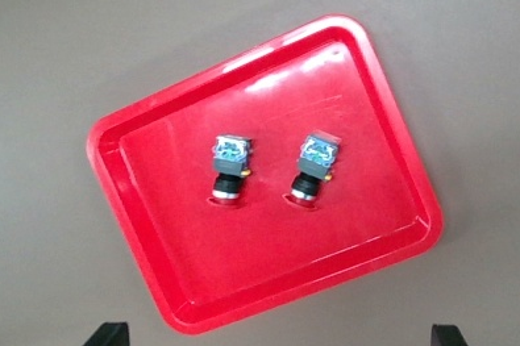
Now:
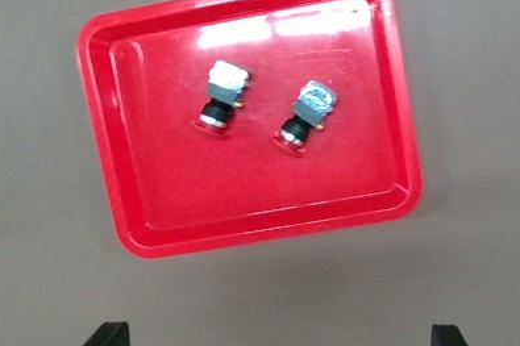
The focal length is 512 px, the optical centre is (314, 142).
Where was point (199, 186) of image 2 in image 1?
[228, 256]
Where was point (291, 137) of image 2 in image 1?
[302, 194]
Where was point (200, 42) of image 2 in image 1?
[200, 120]
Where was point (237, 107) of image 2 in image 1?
[245, 175]
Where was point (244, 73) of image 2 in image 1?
[243, 142]
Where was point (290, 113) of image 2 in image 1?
[296, 171]
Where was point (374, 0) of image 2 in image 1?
[353, 44]
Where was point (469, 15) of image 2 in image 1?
[451, 33]
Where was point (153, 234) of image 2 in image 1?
[196, 310]
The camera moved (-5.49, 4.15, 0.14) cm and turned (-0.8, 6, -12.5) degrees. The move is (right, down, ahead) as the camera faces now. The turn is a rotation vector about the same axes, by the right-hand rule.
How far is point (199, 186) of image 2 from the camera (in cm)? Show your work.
Match in image 1: (228, 256)
Lens distortion: small
Corrected for the turn = (228, 256) rotated by (0.8, -6, 12.5) degrees = (150, 224)
Shift in x = 150 − 199 = -49 px
Pixels from centre = 150 − 314 = -164 px
Depth = (focal length × move right − pixels from centre × move ahead) / shift = (512 × (-5.49) − (-164) × 0.14) / (-49) = (-2810.88 − (-22.96)) / (-49) = -2787.92 / (-49) = 56.9 cm
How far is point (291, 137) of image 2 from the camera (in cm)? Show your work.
Match in image 1: (302, 194)
Lens distortion: small
Corrected for the turn = (302, 194) rotated by (0.8, -6, 12.5) degrees = (238, 178)
Shift in x = 238 − 291 = -53 px
Pixels from centre = 238 − 314 = -76 px
Depth = (focal length × move right − pixels from centre × move ahead) / shift = (512 × (-5.49) − (-76) × 0.14) / (-53) = (-2810.88 − (-10.64)) / (-53) = -2800.24 / (-53) = 52.8 cm
